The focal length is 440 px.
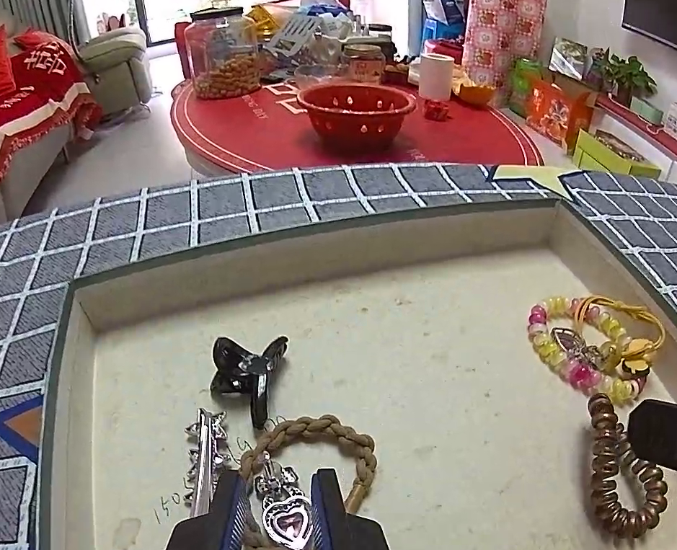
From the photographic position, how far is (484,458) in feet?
0.512

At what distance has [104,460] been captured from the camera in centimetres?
14.9

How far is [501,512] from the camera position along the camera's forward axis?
0.138 meters

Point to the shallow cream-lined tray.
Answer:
[420,221]

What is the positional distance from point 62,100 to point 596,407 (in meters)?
1.958

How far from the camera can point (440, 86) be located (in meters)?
0.903

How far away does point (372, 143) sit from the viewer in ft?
2.147

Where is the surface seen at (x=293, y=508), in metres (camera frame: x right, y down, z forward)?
(-0.014, 0.078, 0.134)

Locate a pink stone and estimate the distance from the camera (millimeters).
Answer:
(286,522), 130 millimeters

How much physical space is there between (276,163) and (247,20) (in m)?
0.648

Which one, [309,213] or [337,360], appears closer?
[337,360]

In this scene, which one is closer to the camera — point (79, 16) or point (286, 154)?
point (286, 154)

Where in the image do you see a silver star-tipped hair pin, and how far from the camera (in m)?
[201,452], 0.149 m

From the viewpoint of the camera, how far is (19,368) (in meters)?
0.187

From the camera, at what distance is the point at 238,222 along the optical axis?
0.291m

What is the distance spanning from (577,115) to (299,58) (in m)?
1.534

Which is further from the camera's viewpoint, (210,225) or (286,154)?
(286,154)

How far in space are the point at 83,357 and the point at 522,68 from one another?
100.15 inches

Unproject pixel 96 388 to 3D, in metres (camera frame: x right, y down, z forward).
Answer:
(-0.110, 0.049, 0.177)

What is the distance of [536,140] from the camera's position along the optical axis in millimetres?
1978

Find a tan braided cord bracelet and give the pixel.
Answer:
(350,435)
